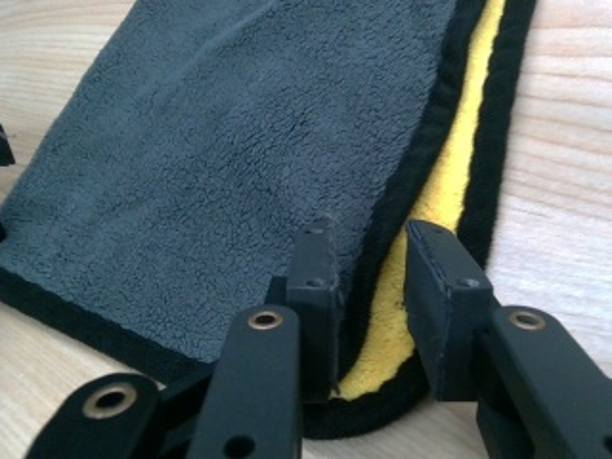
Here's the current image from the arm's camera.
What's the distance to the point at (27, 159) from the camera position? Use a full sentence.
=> The z-distance from the camera to the point at (27, 159) is 23.2 cm.
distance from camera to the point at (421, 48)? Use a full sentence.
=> Relative to the camera, the point at (421, 48) sits at a depth of 14.2 cm.
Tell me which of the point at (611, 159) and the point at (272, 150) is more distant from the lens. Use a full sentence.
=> Checking the point at (611, 159) against the point at (272, 150), the farther from the camera turns out to be the point at (272, 150).
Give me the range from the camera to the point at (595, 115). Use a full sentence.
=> Judging by eye, the point at (595, 115) is 10.9 cm from the camera.
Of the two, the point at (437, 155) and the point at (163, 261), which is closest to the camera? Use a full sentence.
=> Comparing the point at (437, 155) and the point at (163, 261), the smaller distance from the camera belongs to the point at (437, 155).
